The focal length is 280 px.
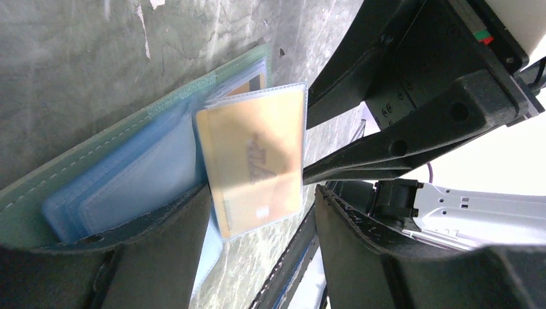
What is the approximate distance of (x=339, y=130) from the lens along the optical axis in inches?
18.26

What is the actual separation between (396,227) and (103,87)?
45.5 centimetres

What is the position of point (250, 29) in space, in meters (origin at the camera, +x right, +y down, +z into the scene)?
(-0.013, -0.073, 0.161)

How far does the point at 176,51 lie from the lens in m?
0.12

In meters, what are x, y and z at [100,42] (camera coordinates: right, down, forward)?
(-0.054, -0.036, 0.087)

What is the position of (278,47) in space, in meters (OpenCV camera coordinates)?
(0.004, -0.077, 0.198)

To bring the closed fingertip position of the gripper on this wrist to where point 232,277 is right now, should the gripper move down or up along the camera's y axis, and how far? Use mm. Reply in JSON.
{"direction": "down", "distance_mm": 77}

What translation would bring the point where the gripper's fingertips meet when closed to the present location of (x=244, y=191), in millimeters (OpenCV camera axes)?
(-9, 2, 6)

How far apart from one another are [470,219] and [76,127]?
18.01 inches

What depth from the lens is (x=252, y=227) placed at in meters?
0.17

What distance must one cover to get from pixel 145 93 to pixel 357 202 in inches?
17.20

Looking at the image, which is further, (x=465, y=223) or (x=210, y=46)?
(x=465, y=223)

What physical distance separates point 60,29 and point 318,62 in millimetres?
240

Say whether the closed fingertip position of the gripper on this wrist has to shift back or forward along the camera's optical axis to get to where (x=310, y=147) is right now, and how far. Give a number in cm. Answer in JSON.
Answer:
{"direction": "forward", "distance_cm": 17.9}

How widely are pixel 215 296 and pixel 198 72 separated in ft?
0.51

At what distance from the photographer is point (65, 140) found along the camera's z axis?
84mm

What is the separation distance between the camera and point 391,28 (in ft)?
0.43

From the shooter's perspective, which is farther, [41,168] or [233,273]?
[233,273]

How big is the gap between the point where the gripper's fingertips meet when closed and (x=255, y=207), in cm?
2.0

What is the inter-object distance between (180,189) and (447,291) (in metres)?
0.11

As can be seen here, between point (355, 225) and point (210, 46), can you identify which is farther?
point (210, 46)

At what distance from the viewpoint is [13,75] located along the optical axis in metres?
0.07

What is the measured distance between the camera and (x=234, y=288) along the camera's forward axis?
0.733 ft

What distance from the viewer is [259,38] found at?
0.17 meters

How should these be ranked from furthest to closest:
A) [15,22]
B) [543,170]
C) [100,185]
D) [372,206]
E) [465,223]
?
[543,170], [372,206], [465,223], [100,185], [15,22]

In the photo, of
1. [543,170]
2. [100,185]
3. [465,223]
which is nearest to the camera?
[100,185]

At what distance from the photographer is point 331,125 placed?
1.303 feet
